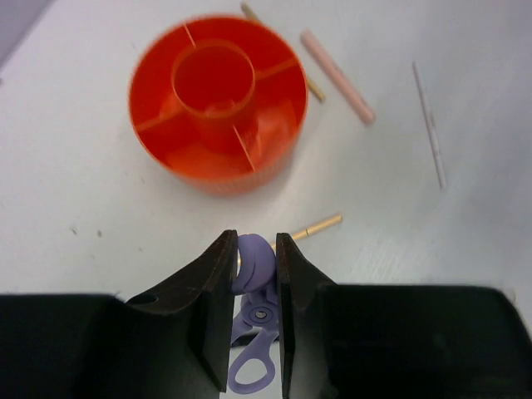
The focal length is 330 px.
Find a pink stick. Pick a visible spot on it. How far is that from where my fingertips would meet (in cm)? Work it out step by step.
Where the fingertips would meet: pixel (255, 239), depth ≈ 14.9 cm
Pink stick: pixel (309, 41), depth ≈ 40.5 cm
Ahead = object depth − fingertip depth = 40.5 − 14.9 = 25.6 cm
Right of the fingertips ≈ 5.8 cm
Down from the fingertips ≈ -22.1 cm
Total distance = √(ahead² + right² + down²) = √(25.6² + 5.8² + (-22.1)²) = 34.3 cm
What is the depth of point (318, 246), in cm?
34.9
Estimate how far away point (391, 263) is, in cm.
34.6
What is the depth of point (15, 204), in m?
0.35
